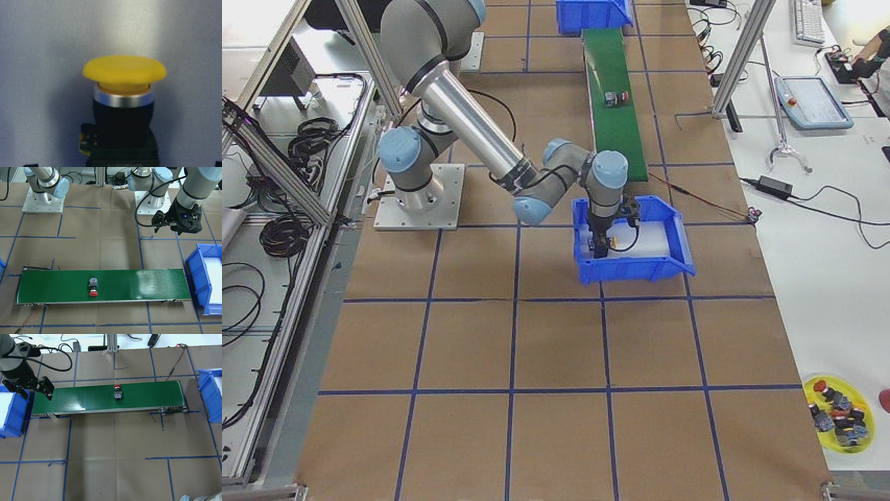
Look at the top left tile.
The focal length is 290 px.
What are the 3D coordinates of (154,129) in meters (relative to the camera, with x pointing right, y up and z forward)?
(0.026, -0.027, 0.173)

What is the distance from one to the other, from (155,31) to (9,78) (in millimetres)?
85

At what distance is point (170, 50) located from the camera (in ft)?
0.532

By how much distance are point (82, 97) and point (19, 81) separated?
0.036m

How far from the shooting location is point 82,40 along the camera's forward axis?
0.158 meters

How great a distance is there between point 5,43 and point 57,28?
0.029 m

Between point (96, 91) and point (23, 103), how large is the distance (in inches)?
2.03

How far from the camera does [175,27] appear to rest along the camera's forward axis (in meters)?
0.159

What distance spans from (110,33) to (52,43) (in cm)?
3.2

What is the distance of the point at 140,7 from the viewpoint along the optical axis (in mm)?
156

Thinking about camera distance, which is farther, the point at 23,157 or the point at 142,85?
the point at 23,157

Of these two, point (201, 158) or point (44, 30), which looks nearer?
point (44, 30)

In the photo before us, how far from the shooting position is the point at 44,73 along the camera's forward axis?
16.0 cm

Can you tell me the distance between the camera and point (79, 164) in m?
0.174

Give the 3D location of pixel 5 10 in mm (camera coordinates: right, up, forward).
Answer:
(-56, 39, 151)

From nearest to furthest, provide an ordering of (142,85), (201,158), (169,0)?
(142,85), (169,0), (201,158)

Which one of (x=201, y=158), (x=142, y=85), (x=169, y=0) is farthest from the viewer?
(x=201, y=158)

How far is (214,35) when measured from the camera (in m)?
0.161

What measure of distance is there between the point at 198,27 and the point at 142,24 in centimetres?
3.1

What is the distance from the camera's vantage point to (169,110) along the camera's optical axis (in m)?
0.170

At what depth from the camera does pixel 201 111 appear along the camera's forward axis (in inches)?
6.74

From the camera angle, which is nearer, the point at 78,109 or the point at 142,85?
the point at 142,85

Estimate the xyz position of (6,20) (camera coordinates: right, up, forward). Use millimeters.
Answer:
(-56, 34, 152)
